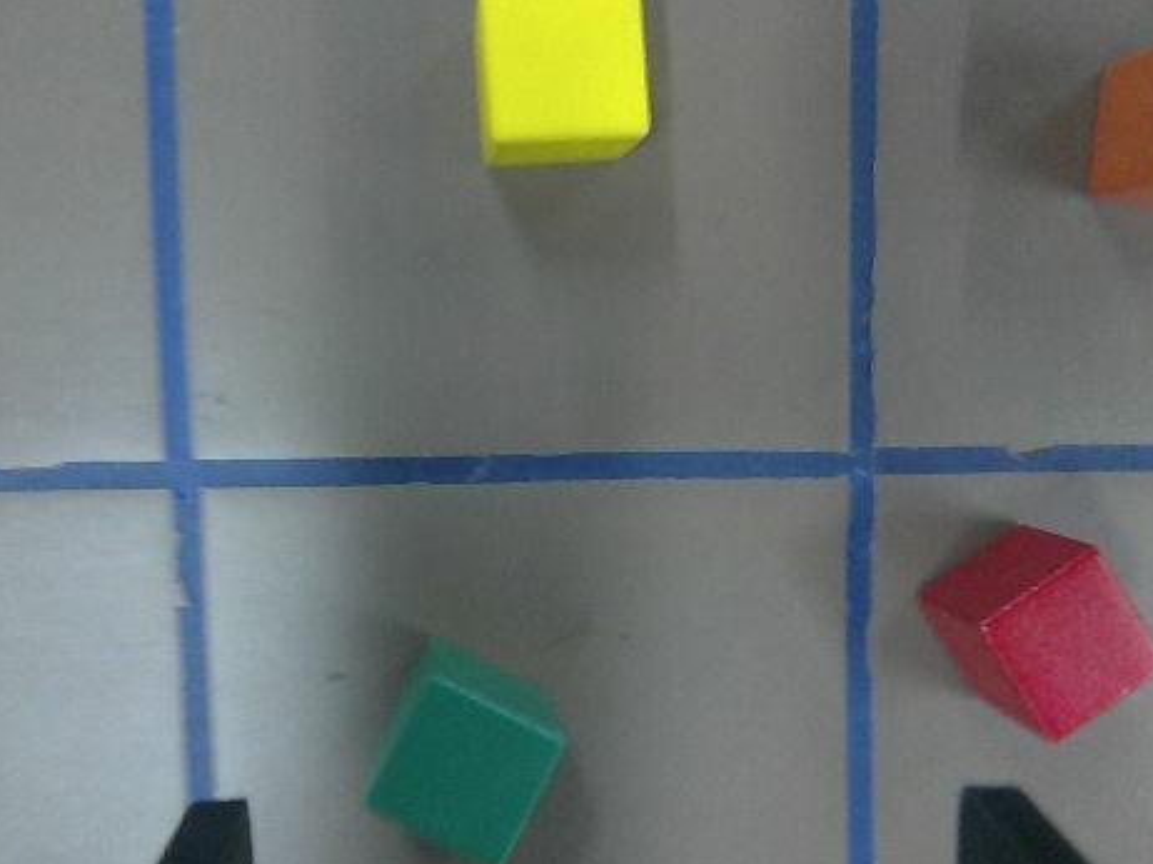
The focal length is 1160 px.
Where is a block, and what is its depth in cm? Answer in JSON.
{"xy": [1034, 615], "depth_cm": 37.8}
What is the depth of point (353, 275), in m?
0.40
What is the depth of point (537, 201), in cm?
40.7
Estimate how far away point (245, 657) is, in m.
0.41
